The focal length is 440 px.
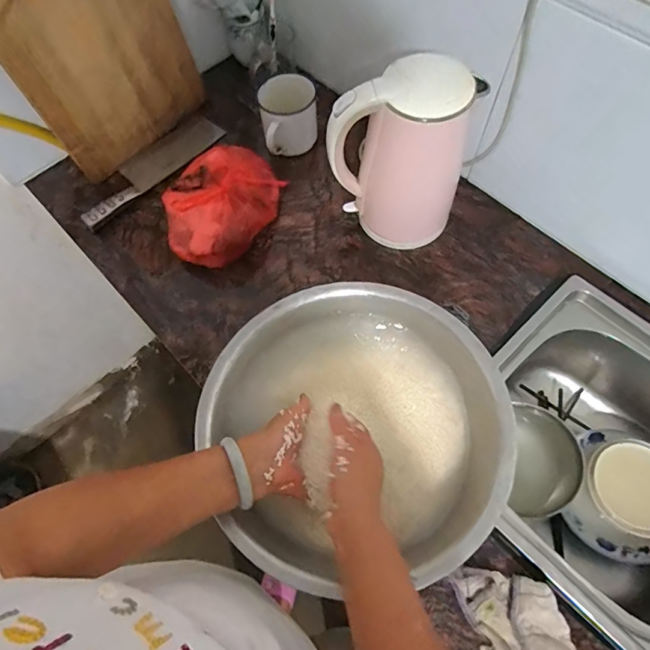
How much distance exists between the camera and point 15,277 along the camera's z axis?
3.064 ft

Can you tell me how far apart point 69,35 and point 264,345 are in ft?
1.781

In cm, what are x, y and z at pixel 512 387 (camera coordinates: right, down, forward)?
(33.8, 11.3, 78.9)

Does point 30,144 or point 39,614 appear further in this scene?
point 30,144

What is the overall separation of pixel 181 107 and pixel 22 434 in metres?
1.084

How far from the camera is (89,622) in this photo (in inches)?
8.98

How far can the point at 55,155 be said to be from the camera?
2.731 ft

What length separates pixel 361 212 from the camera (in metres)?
0.723

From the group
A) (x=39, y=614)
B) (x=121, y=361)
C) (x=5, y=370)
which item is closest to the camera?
(x=39, y=614)

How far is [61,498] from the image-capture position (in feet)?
1.181

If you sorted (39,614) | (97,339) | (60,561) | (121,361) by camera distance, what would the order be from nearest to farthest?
1. (39,614)
2. (60,561)
3. (97,339)
4. (121,361)

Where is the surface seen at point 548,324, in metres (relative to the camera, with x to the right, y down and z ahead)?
(0.343, 0.000, 0.677)

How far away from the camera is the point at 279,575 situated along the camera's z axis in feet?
1.427

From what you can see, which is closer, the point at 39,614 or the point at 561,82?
the point at 39,614

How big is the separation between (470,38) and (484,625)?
83.3 cm

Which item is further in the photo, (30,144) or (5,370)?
(5,370)

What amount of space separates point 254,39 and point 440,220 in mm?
533

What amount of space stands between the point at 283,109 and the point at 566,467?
0.737 metres

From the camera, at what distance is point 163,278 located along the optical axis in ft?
2.394

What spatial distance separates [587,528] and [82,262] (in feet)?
3.773

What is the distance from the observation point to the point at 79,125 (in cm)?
73.4

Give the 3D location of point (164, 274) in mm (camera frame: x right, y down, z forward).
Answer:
(-269, -83, 731)

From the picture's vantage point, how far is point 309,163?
2.686 ft
